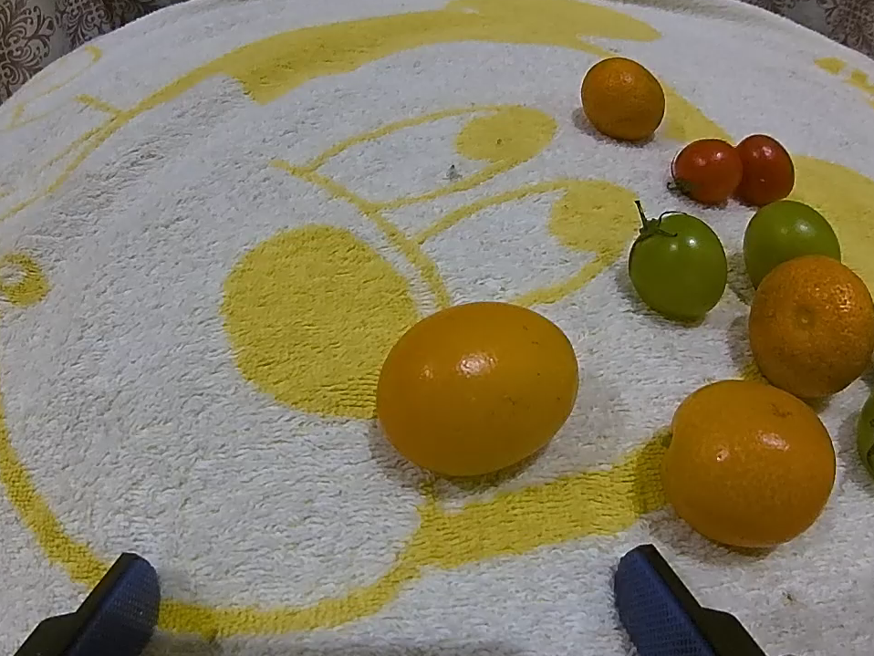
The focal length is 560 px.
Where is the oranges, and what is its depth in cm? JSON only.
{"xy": [477, 389], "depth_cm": 10.5}
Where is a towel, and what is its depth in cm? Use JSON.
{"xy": [299, 67], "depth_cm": 25.5}
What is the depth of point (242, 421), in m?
0.135
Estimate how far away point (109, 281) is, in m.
0.169
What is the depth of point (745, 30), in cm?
30.8
